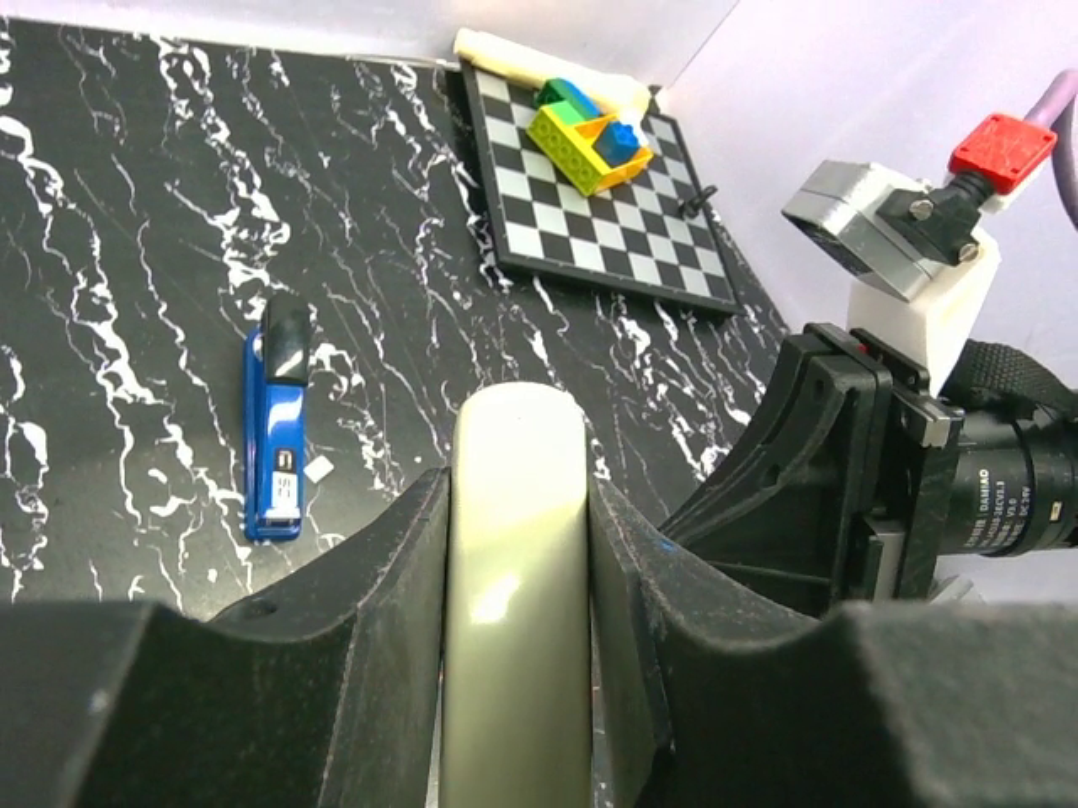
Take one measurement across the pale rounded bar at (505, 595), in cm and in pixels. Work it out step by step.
Real size ≈ 2.6 cm
Edges: (447, 595), (587, 595)
Size in pixels = 587 - 447 = 140 px
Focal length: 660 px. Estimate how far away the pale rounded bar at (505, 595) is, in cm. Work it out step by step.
Distance = focal length · real size / size in pixels = 660 · 2.6 / 140 = 12.3 cm
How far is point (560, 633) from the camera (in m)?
0.12
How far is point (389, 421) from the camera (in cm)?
48.1
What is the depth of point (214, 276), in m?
0.47
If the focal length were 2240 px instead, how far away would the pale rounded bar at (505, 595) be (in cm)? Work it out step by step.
Distance = focal length · real size / size in pixels = 2240 · 2.6 / 140 = 41.6 cm
